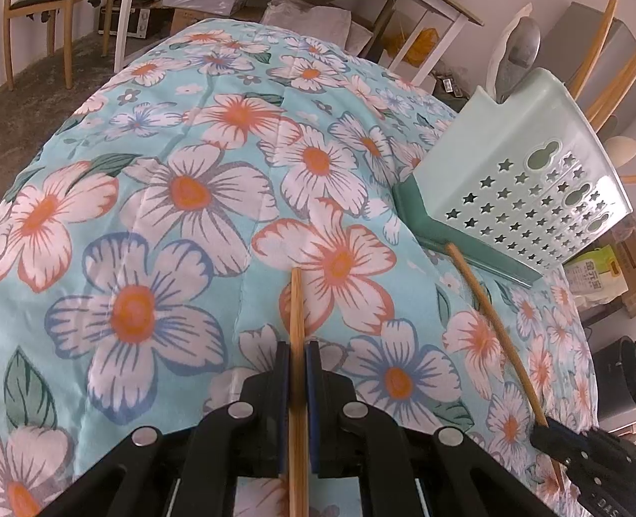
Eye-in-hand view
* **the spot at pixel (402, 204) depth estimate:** 8.3 inches
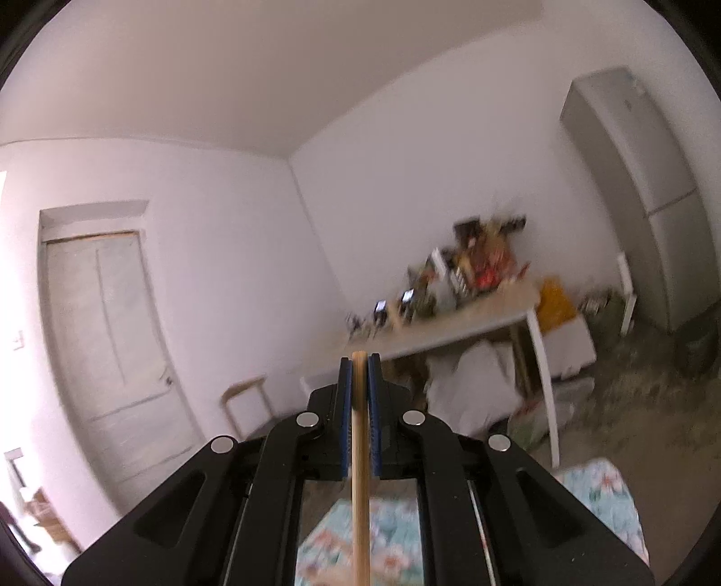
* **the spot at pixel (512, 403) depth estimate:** 50.0 inches
